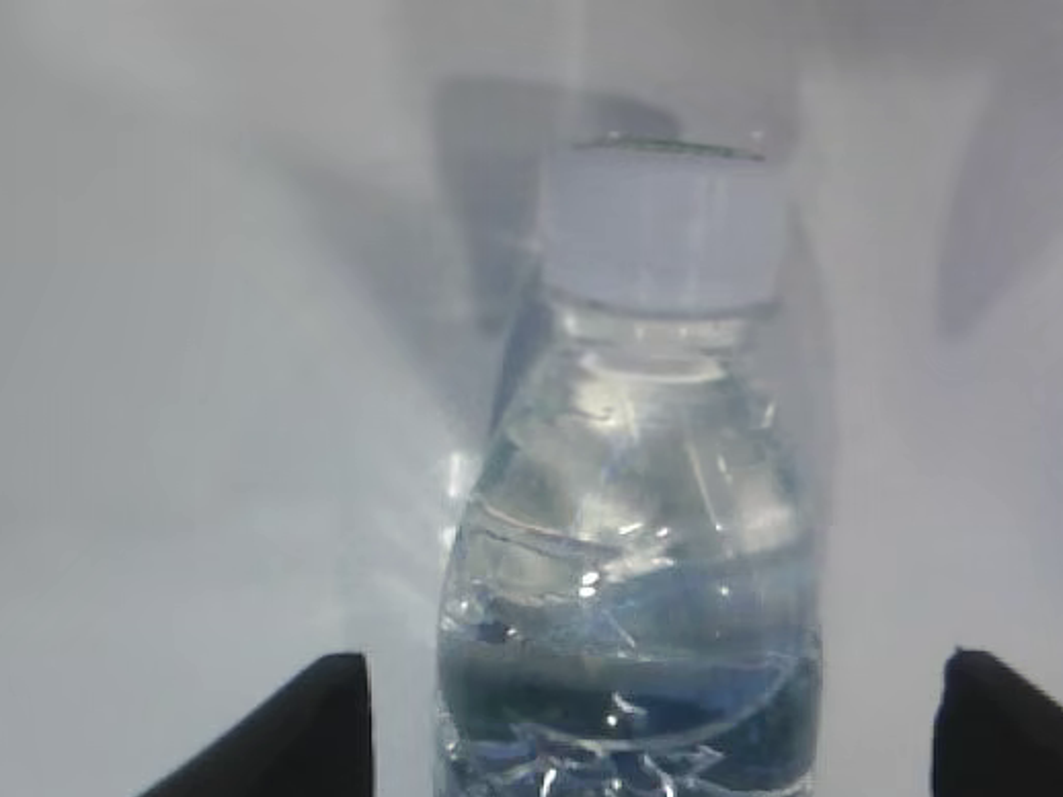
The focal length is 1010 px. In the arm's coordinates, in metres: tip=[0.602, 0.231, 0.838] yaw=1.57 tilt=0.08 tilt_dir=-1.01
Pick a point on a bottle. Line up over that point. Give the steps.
Bottle: at (631, 641)
Where the gripper would land: (660, 654)
Gap right in the picture ≈ -0.004 m
Gap up in the picture ≈ 0.001 m
Picture right, in the arm's axes = (cos(yaw), sin(yaw)) = (cos(1.57), sin(1.57)) = (0.001, 1.000)
Picture up, in the arm's axes = (-sin(yaw), cos(yaw)) = (-1.000, 0.001)
Move = gap right × picture right + gap up × picture up = -0.004 × (0.001, 1.000) + 0.001 × (-1.000, 0.001) = (-0.001, -0.004) m
Target = tip + move = (0.602, 0.231) + (-0.001, -0.004) = (0.601, 0.227) m
Length of the move = √((-0.001)² + (-0.004)²) = 0.004 m
Lined up before the move (within 0.02 m)? 0.004 < 0.02, so yes
